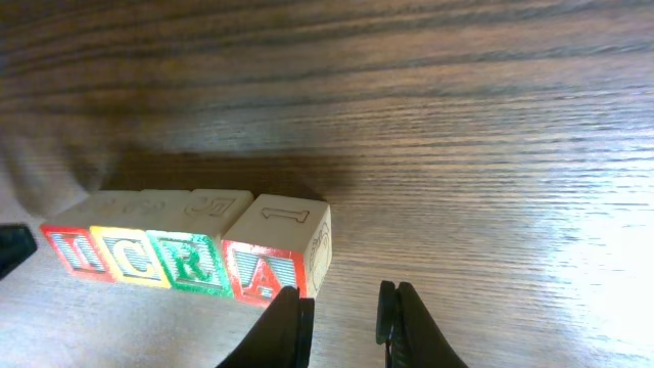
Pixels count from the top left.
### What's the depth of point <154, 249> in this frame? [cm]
About 12.7 cm from the camera.

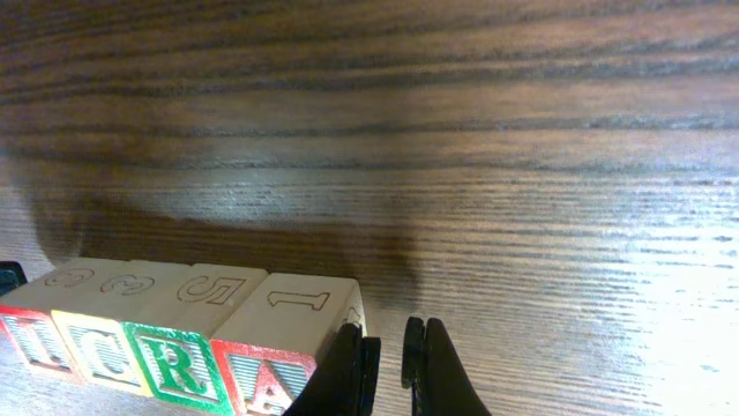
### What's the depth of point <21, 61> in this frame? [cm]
About 11.8 cm from the camera.

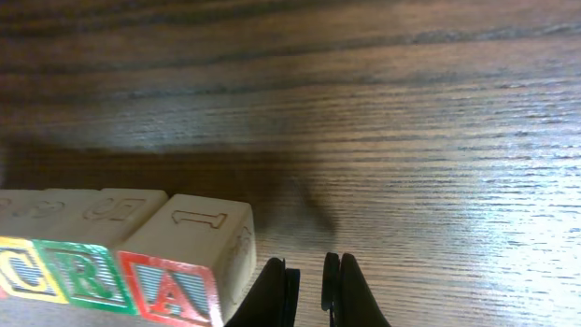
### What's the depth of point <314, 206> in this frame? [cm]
About 10.0 cm from the camera.

